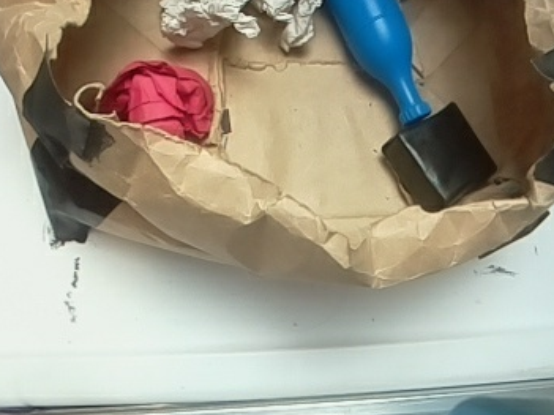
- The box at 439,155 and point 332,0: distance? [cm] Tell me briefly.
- roughly 11 centimetres
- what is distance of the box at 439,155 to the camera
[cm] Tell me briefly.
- That's 29 centimetres.
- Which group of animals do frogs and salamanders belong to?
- Frogs and salamanders are amphibians.
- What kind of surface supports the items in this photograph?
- The items are supported by a smooth white surface with a few dark marks on it.
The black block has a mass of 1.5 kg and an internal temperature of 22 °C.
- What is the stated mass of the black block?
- 1.5 kg
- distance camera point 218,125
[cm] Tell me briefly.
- Estimated at 30 centimetres.
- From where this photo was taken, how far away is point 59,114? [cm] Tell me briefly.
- About 18 centimetres.
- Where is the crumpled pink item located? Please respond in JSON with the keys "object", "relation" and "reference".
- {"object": "crumpled pink item", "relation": "in", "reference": "brown paper container"}
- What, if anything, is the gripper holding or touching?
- No gripper fingers are clearly visible, so nothing can be seen to be held or touched by the gripper.
